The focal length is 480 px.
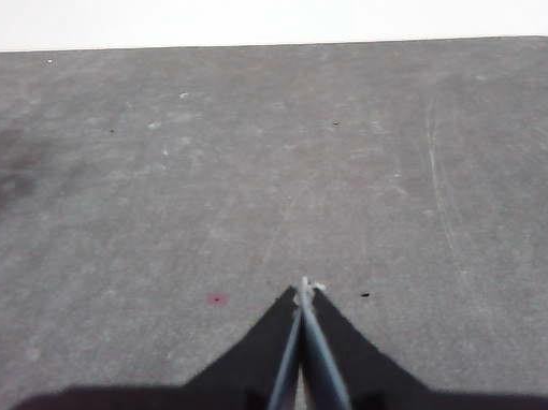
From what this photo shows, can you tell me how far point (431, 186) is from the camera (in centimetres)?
39.0

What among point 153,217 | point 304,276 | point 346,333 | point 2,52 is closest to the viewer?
point 346,333

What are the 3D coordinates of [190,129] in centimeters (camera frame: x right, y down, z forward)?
(-8.4, -7.7, 50.0)

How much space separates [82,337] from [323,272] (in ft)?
0.479

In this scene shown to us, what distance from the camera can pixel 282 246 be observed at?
337mm

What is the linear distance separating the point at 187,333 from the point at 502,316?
0.593 feet

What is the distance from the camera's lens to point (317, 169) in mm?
423

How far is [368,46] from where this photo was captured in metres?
0.716

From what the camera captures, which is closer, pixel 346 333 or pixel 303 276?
pixel 346 333

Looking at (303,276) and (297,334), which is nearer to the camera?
(297,334)

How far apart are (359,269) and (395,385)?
0.773 ft

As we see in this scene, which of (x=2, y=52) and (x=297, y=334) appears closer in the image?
(x=297, y=334)

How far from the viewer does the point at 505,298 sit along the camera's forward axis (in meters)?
0.283

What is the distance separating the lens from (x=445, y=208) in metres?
0.363

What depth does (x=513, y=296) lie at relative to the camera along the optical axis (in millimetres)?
285

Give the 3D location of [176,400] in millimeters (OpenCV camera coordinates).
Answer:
(-11, 22, 56)

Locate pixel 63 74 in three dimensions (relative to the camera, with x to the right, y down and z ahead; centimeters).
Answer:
(-27.1, -16.9, 65.1)

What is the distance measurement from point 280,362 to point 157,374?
0.190 meters

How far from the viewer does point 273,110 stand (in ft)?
1.744

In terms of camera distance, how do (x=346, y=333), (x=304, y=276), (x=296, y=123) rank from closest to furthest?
(x=346, y=333), (x=304, y=276), (x=296, y=123)

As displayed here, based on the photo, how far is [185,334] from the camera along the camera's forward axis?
27.7cm

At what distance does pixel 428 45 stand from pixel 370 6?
0.103 metres

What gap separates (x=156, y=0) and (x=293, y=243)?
1.677 feet
